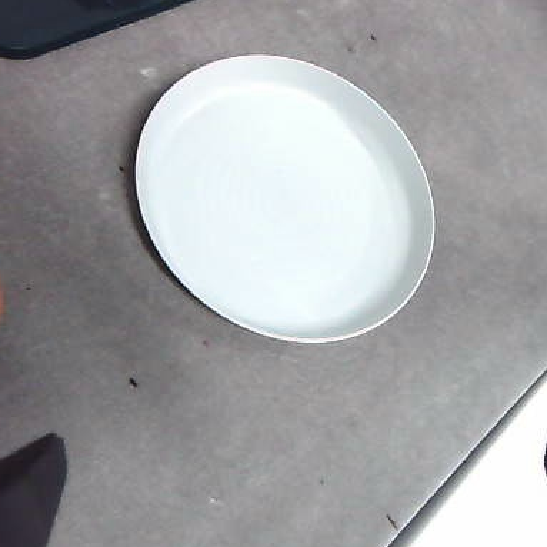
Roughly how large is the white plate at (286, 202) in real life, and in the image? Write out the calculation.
Actual size ≈ 18.8 cm
Edge pixels: (173, 86), (397, 310)
Apparent size = √((397 − 173)² + (310 − 86)²) = 317 px
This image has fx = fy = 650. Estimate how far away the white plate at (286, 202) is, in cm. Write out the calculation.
Depth = focal length × actual size ÷ apparent size = 650 × 18.8 ÷ 317 = 38.5 cm
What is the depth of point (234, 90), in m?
0.407
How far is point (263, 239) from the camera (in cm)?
38.4
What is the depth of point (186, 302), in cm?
35.8
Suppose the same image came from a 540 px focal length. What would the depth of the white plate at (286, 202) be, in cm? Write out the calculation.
Depth = focal length × actual size ÷ apparent size = 540 × 18.8 ÷ 317 = 32.0 cm
